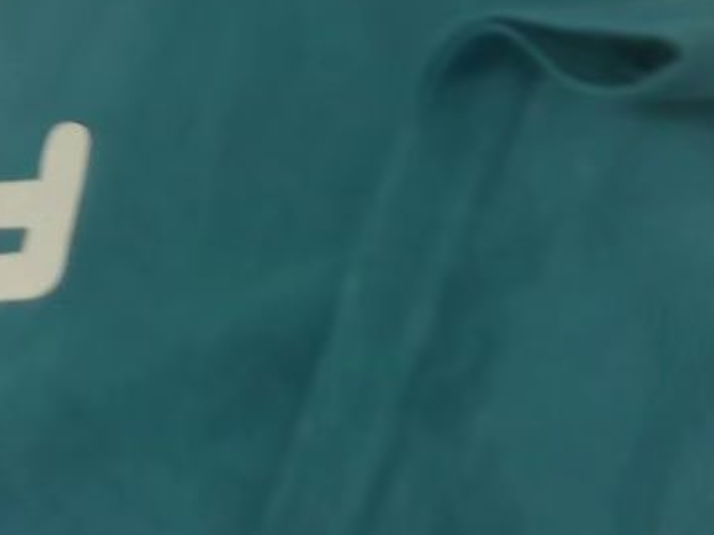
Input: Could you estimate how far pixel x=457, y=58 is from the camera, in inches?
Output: 11in
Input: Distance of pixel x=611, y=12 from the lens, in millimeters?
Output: 261mm
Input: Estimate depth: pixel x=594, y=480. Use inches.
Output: 9in
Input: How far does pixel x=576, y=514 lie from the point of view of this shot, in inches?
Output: 9in
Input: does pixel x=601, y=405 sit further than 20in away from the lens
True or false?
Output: False
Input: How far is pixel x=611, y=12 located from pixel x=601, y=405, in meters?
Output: 0.09m
